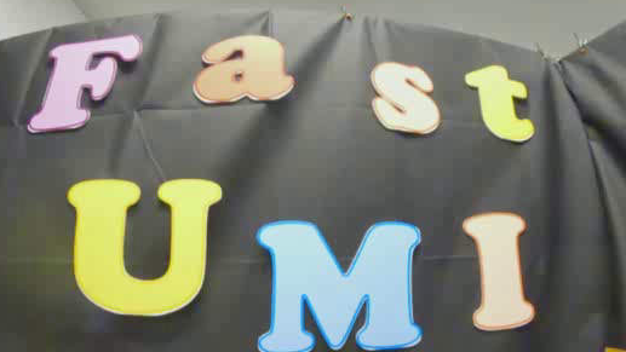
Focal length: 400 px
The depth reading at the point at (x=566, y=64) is 88.2 cm.
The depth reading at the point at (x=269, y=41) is 99.5 cm.
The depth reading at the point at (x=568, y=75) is 87.0 cm.
